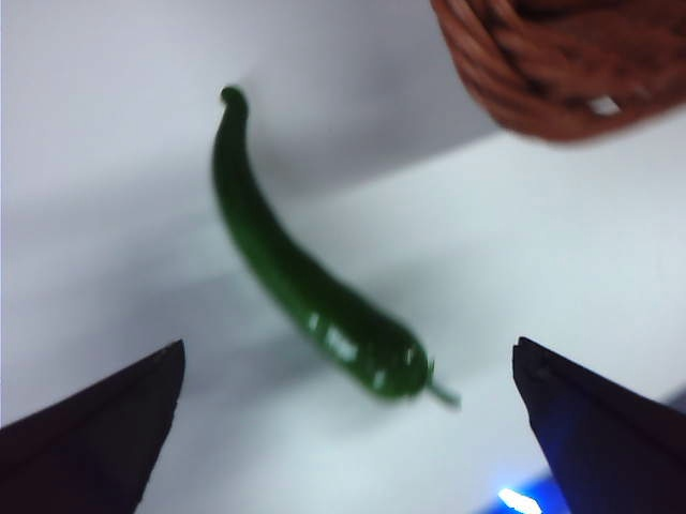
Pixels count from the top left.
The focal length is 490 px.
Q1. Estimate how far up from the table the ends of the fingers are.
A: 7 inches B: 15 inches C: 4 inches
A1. C: 4 inches

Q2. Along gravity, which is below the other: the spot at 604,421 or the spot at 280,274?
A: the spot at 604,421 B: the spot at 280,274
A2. B: the spot at 280,274

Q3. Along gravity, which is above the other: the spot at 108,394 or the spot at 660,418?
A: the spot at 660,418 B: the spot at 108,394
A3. A: the spot at 660,418

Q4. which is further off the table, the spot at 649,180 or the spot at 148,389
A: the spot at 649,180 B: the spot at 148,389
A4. B: the spot at 148,389

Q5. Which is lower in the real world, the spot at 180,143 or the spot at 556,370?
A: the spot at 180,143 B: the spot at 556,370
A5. A: the spot at 180,143

